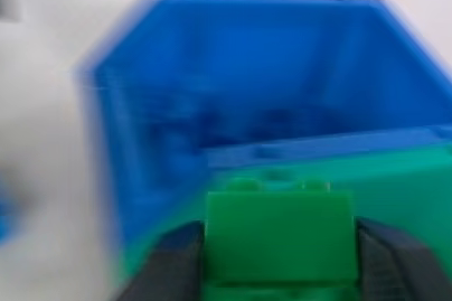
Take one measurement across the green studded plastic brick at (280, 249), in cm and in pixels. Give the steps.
Actual span ≈ 1.9 cm
Edges: (280, 190), (280, 282)
Apparent span = 282 - 190 = 92 px
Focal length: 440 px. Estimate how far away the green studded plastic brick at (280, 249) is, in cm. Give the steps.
Depth = focal length · actual span / apparent span = 440 · 1.9 / 92 = 9.1 cm
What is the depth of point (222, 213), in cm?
9.4
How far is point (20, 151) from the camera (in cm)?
24.7
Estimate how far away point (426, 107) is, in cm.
23.7
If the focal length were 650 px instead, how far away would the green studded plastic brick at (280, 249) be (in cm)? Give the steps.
Depth = focal length · actual span / apparent span = 650 · 1.9 / 92 = 13.4 cm
